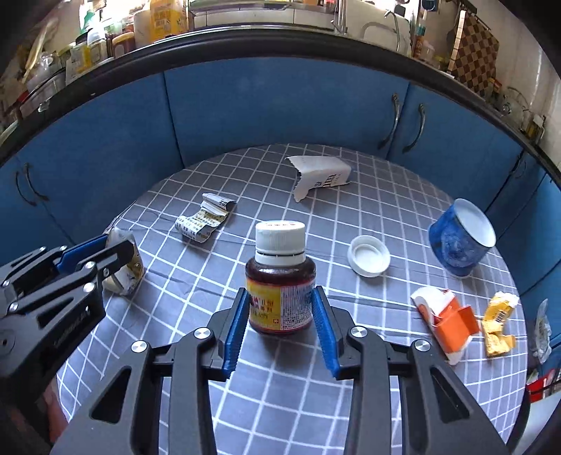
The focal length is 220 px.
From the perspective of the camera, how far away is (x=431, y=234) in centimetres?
20.7

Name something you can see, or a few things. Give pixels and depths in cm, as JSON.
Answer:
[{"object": "folded leaflet", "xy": [205, 221], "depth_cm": 20.1}, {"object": "lid", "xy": [369, 256], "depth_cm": 18.8}, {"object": "cup", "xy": [461, 242], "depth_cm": 16.0}, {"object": "brown bottle", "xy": [281, 280], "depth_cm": 10.9}]

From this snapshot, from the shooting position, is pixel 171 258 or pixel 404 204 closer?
pixel 171 258

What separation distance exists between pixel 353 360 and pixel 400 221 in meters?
0.205

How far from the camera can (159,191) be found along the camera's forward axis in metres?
0.235

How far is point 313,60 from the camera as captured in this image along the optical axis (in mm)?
209

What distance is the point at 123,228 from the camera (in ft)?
0.647

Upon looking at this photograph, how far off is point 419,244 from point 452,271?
52 mm

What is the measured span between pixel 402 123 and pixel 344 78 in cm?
14.6

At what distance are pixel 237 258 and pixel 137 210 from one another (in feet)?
0.474

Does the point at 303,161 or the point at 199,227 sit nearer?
the point at 199,227

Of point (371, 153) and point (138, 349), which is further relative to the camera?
point (371, 153)

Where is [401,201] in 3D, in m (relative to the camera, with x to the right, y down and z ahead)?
(0.157, -0.047, 0.244)

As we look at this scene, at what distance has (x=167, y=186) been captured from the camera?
9.48 inches

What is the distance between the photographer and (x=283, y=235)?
0.111m

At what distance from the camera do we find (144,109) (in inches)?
8.31

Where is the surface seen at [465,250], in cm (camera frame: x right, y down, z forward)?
(18.7, 1.2, 15.8)

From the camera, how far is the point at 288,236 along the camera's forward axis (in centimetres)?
11.2
